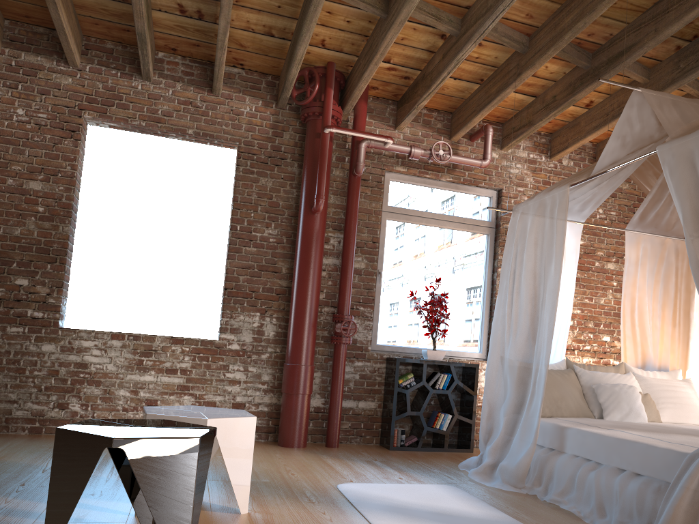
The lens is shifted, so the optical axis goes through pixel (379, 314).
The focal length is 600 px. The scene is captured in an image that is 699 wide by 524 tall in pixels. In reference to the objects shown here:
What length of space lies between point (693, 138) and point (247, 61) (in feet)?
12.7

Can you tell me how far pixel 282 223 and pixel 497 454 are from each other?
284 centimetres

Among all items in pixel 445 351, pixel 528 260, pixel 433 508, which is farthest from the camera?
pixel 445 351

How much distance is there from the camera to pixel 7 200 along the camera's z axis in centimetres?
491

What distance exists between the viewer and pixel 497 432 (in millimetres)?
4587

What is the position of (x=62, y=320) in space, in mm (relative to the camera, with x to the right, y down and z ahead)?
(-2697, 53, 5122)

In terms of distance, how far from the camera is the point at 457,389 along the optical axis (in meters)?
5.96

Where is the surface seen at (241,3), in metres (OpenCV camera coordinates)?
(-1.06, -2.35, 4.56)

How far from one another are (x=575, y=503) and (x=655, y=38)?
3.23m

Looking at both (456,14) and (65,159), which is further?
(65,159)

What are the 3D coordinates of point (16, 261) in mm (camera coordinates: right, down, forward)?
(-2961, -428, 4911)

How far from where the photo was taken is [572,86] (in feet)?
16.9

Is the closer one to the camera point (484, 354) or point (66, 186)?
point (66, 186)

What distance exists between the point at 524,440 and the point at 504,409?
372 millimetres

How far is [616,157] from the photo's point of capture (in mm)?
4166

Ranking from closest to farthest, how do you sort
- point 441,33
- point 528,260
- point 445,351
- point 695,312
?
point 528,260 < point 441,33 < point 695,312 < point 445,351

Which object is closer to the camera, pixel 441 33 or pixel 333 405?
pixel 441 33

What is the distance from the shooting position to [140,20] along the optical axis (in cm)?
438

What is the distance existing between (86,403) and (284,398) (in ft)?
5.37

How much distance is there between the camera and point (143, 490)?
2156mm

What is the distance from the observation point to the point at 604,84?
540 centimetres

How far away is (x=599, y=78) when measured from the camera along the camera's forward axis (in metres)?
3.70

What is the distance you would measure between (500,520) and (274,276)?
3167 mm
